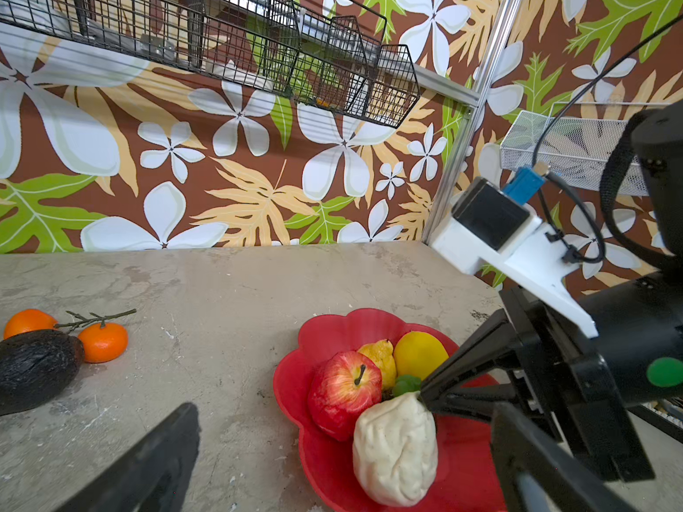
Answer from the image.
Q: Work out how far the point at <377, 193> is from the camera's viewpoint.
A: about 78.1 centimeters
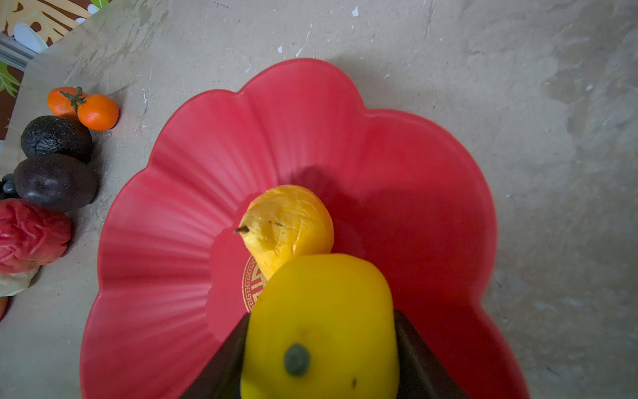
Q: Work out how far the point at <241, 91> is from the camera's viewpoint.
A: about 14.9 centimeters
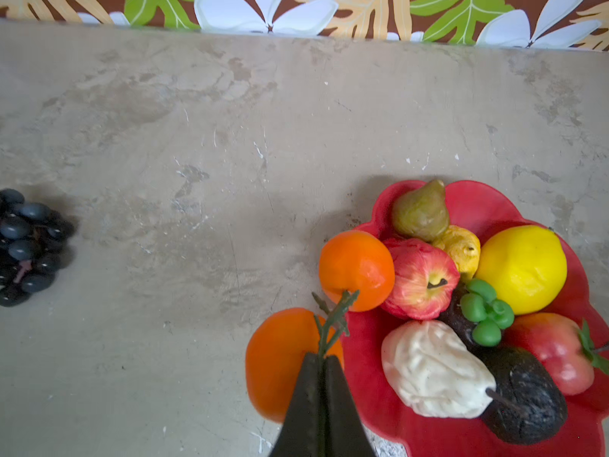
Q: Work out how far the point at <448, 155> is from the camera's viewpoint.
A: about 34.0 centimeters
